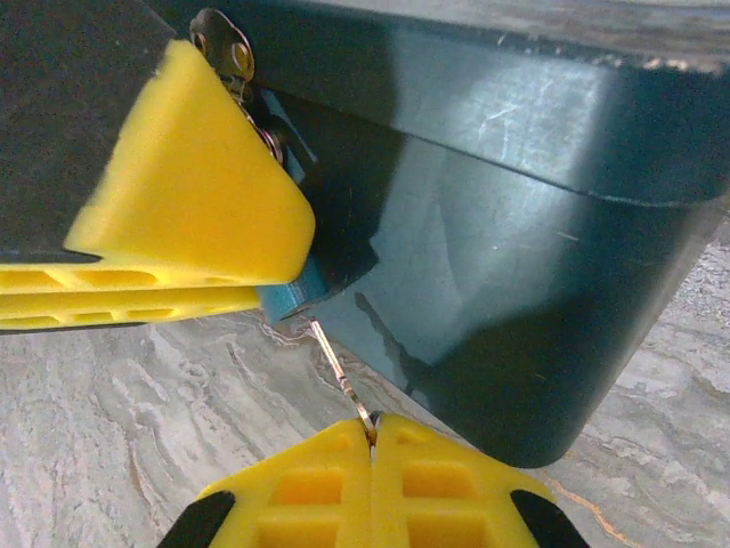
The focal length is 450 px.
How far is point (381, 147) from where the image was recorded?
0.076m

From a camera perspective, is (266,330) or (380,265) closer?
(380,265)

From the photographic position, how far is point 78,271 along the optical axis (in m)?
0.063

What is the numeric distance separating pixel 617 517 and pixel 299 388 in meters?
0.112

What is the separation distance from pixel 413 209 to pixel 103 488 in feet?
0.565

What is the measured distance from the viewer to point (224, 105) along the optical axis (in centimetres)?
6.8

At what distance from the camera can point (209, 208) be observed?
0.067m

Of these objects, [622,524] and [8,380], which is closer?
[622,524]

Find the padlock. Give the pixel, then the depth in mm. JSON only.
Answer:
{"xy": [288, 299], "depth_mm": 88}

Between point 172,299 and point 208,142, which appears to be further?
point 172,299

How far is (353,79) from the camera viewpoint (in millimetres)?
71

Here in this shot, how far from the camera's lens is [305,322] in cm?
18.8

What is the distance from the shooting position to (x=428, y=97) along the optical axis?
0.061m

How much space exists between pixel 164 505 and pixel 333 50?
0.165 meters

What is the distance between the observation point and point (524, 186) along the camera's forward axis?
0.196 feet

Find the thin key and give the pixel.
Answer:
(339, 368)

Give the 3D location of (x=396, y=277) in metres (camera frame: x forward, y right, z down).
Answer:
(0.089, 0.006, 0.001)

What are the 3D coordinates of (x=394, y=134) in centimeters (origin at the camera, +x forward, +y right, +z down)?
(7.2, 0.4, -2.3)
